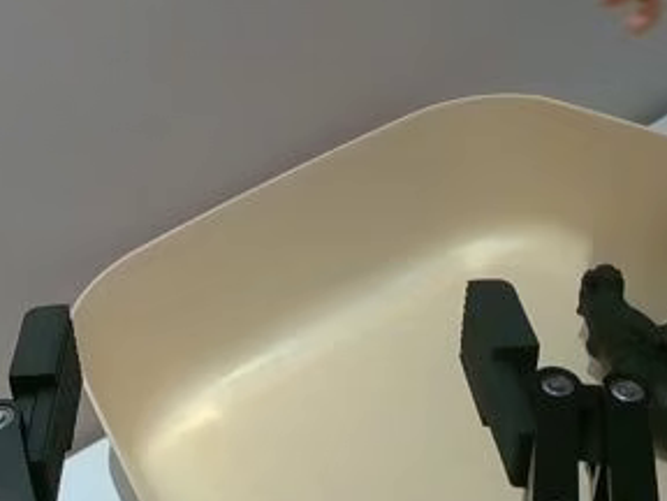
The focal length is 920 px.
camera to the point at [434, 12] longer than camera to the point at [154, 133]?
yes
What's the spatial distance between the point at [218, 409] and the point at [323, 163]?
12.0 cm
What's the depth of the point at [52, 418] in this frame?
16.0 cm
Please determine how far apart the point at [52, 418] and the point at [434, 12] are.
34.0 cm
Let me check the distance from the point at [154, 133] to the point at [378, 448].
15.8 cm
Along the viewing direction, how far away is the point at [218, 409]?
40.0 cm
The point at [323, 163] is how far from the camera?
42.6 cm
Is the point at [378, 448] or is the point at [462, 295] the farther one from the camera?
the point at [462, 295]
